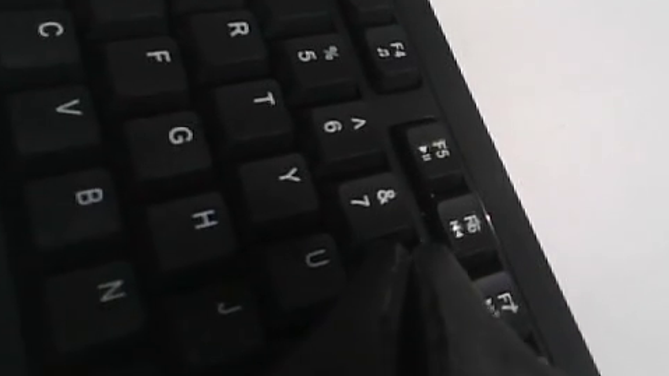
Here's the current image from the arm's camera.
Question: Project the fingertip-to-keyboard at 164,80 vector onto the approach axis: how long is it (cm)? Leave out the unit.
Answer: 3.8

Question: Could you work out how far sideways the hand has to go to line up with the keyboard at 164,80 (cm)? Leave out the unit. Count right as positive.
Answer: -5.0

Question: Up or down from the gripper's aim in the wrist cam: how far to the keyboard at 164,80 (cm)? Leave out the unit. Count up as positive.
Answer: +3.4

